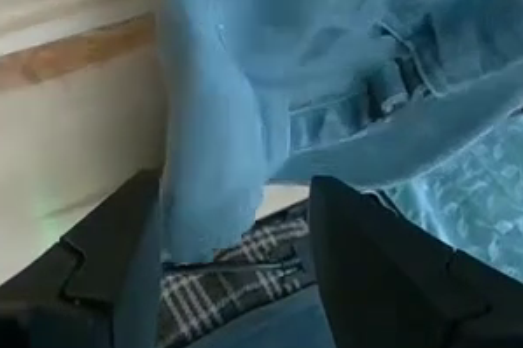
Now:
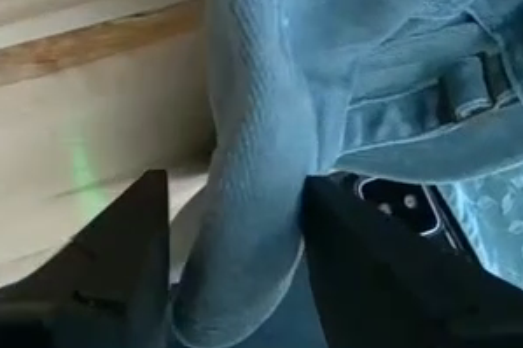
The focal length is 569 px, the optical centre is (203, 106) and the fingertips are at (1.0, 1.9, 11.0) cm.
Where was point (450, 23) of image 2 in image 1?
[368, 35]
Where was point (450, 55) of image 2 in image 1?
[375, 63]
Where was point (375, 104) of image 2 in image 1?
[316, 109]
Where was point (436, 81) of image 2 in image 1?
[365, 85]
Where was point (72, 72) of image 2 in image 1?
[51, 83]
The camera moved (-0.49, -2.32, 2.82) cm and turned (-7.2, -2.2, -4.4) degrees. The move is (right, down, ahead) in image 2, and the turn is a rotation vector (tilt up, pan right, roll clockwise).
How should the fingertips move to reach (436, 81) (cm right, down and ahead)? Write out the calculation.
In image 1: (365, 85)
Lens distortion: small
Corrected for the turn = (365, 85) rotated by (7.2, 2.2, 4.4) degrees = (395, 26)
Parallax in y = 26 - 81 = -55 px
Pixels from centre = 26 - 106 = -80 px
Depth = (focal length · move down - pixels from centre · move ahead) / parallax = (569 · (-2.32) - (-80) · 2.82) / (-55) = (-1320.08 - (-225.6)) / (-55) = -1094.48 / (-55) = 19.9 cm
Right of the camera = (x - centre x) · depth / focal length = (436 - 203) · 19.9 / 569 = 8.1 cm
Down from the camera = (y - centre y) · depth / focal length = (81 - 106) · 19.9 / 569 = -0.9 cm
Offset = (right, down, depth) - fingertips = (8.1, -0.9, 19.9) - (1.0, 1.9, 11.0) = (7.1, -2.8, 8.9) cm
Would the fingertips close on that exact spot? no
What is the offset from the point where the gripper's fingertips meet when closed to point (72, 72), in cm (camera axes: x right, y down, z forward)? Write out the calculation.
In image 1: (51, 83)
Lens distortion: small
Corrected for the turn = (51, 83) rotated by (7.2, 2.2, 4.4) degrees = (77, 0)
Parallax in y = 0 - 72 = -72 px
Pixels from centre = 0 - 106 = -106 px
Depth = (focal length · move down - pixels from centre · move ahead) / parallax = (569 · (-2.32) - (-106) · 2.82) / (-72) = (-1320.08 - (-298.92)) / (-72) = -1021.16 / (-72) = 14.2 cm
Right of the camera = (x - centre x) · depth / focal length = (72 - 203) · 14.2 / 569 = -3.3 cm
Down from the camera = (y - centre y) · depth / focal length = (72 - 106) · 14.2 / 569 = -0.8 cm
Offset = (right, down, depth) - fingertips = (-3.3, -0.8, 14.2) - (1.0, 1.9, 11.0) = (-4.3, -2.7, 3.2) cm
Would the fingertips close on that exact spot? no
